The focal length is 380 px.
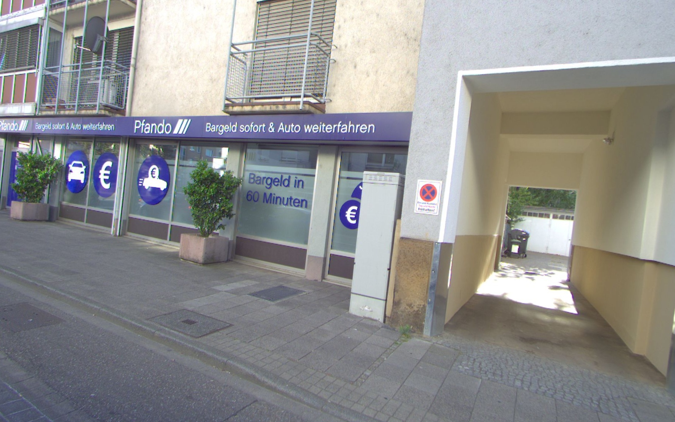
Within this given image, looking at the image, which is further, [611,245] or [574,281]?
[574,281]

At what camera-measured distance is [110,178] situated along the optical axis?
9950 millimetres

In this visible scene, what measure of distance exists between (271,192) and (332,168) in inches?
64.4

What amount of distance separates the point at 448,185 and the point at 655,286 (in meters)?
3.08

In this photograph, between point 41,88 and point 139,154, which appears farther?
point 41,88

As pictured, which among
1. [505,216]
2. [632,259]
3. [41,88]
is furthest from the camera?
[505,216]

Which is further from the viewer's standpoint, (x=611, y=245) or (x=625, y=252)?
(x=611, y=245)

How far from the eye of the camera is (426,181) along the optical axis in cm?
469

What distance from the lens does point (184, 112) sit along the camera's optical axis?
8.71 meters

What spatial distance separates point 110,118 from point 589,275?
1229cm

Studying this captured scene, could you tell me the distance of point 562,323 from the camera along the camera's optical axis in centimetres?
623

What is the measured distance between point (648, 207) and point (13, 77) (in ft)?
51.7

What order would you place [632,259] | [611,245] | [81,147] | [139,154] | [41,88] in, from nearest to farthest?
[632,259] < [611,245] < [139,154] < [41,88] < [81,147]

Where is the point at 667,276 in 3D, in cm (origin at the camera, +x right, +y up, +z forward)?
(399, -76, 463)

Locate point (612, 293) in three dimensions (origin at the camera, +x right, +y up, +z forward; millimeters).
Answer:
(4883, -1411, 6778)

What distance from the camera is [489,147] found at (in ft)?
25.1

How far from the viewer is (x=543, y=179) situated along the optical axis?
13.2m

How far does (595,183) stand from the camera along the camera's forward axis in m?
9.76

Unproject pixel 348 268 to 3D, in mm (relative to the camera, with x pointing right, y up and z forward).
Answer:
(189, -997, 6710)

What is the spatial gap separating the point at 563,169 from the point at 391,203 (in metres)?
10.7

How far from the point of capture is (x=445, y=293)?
15.1ft

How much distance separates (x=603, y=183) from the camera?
27.8ft

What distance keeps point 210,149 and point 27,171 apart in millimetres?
5126
